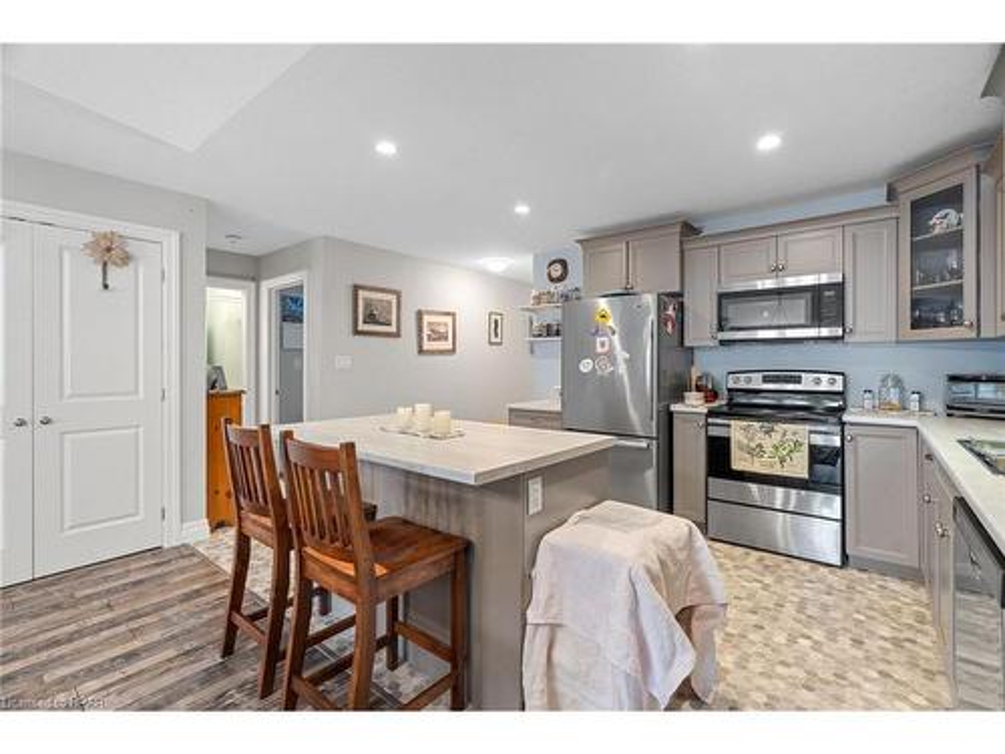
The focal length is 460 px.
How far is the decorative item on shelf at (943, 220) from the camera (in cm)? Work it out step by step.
Opposite edges: (928, 224), (962, 217)
True size ≈ 18.7 cm
Apparent size = √((962 − 928)² + (224 − 217)²) = 35 px
Distance from the camera = focal length × true size / apparent size = 460 × 18.7 / 35 = 245.8 cm
